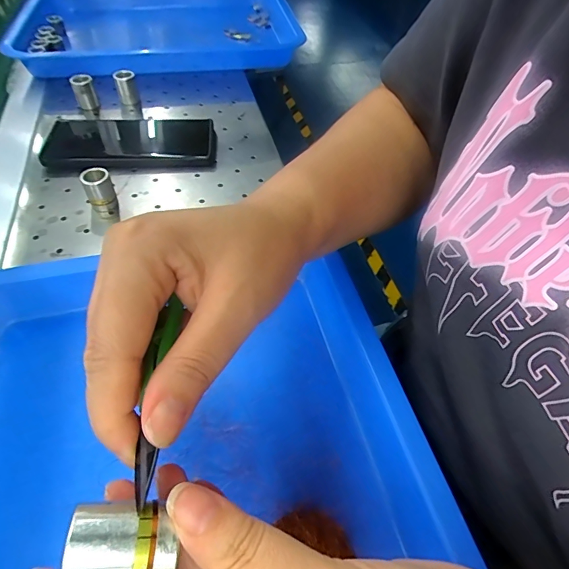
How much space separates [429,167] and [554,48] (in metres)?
0.131

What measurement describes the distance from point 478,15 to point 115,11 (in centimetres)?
72.1

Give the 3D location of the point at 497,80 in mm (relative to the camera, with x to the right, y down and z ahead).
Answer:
(101, -97, 191)

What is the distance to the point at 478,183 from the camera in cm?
18.3

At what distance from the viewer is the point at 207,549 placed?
0.371ft

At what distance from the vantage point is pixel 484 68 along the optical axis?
0.199 m

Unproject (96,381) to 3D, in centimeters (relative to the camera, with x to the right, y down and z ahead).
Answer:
(-6.0, 3.1, 12.9)

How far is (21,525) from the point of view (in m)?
0.233

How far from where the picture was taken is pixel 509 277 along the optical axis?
0.178 m

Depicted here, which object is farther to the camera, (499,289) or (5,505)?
(5,505)

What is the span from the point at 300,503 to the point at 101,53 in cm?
54.2

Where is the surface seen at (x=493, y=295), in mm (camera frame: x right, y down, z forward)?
(96, 5, 185)

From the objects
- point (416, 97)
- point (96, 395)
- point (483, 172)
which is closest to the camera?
point (96, 395)

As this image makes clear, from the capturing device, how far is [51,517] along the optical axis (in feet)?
0.792

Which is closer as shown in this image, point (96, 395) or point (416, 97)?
point (96, 395)

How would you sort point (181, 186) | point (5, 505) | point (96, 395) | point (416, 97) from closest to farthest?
point (96, 395) → point (5, 505) → point (416, 97) → point (181, 186)

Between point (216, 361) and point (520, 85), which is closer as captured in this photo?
point (216, 361)

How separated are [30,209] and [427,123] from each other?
33.7 centimetres

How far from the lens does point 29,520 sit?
0.773ft

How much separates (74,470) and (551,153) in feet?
1.023

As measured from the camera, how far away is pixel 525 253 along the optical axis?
173mm

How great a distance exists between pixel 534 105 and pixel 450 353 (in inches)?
4.86

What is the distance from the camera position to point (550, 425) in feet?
0.526
